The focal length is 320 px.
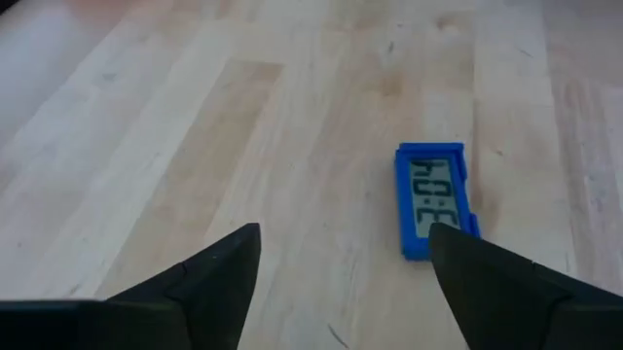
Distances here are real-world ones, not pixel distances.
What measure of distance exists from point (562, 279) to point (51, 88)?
0.358 metres

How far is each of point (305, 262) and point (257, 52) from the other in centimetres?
17.9

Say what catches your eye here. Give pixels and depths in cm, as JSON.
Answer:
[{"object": "blue clock", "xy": [434, 198], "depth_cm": 15.9}]

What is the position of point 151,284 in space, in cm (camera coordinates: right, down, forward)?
(-3.3, 2.2, 6.4)

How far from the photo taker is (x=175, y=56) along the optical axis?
0.269m

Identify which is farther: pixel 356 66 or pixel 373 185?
pixel 356 66

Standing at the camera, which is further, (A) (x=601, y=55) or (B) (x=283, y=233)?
(A) (x=601, y=55)

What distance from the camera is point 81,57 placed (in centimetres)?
28.7

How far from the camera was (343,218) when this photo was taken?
17.3 cm

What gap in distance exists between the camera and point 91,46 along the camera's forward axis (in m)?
0.294

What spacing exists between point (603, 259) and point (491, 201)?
5.3cm

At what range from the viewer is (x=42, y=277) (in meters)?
0.177

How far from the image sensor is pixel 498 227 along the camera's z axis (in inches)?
6.29

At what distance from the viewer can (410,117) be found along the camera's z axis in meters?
0.204

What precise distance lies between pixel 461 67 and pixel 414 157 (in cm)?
9.7

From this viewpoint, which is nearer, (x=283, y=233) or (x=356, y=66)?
(x=283, y=233)

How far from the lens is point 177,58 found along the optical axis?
267 millimetres

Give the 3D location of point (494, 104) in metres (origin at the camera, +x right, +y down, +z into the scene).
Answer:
(0.116, -0.048, 0.201)
